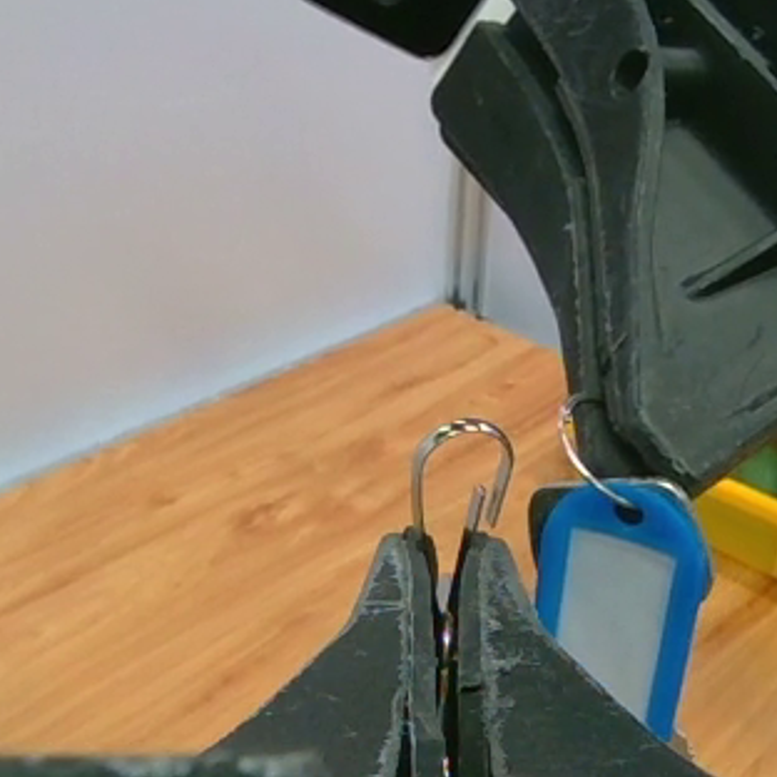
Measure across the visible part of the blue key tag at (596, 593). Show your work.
Physical size: about 2.0 cm
Opposite edges: (539, 579), (696, 619)
Size in the image = sqrt((696 - 539)^2 + (619 - 579)^2) = 162 px
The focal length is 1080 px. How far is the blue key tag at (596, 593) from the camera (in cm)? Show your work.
Distance from the camera = focal length * physical size / size in the image = 1080 * 2.0 / 162 = 13.3 cm
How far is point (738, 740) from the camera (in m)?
0.597
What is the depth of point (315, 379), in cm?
92.9
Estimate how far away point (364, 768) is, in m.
0.075
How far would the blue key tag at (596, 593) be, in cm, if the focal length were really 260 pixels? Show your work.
Distance from the camera = focal length * physical size / size in the image = 260 * 2.0 / 162 = 3.2 cm
